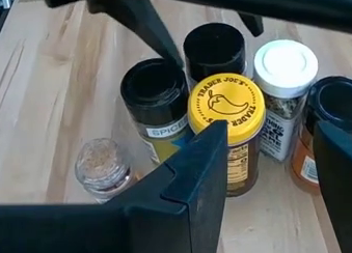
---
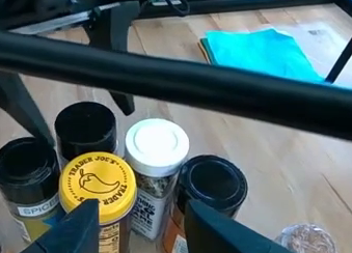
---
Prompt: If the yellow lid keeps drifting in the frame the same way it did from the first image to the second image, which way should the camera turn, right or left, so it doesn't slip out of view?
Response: left

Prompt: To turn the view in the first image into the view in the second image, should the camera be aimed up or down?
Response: up

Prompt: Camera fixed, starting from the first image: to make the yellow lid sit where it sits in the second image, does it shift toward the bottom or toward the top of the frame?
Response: toward the bottom

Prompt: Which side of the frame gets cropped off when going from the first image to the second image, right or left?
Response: left

